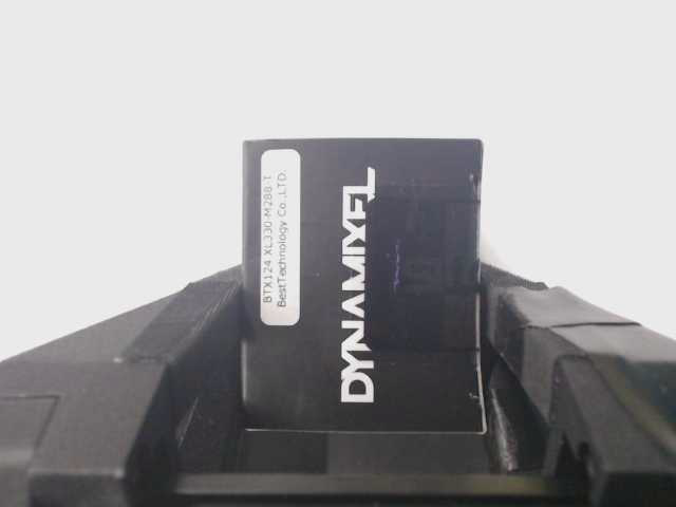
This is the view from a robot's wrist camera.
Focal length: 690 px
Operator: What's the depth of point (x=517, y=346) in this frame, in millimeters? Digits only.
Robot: 116
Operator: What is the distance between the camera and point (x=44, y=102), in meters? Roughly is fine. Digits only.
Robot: 0.22
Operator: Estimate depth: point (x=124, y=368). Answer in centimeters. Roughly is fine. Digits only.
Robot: 9
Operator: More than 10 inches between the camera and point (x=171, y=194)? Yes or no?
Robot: no
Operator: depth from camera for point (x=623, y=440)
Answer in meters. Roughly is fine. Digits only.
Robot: 0.08
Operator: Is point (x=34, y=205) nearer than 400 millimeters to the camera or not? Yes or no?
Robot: yes
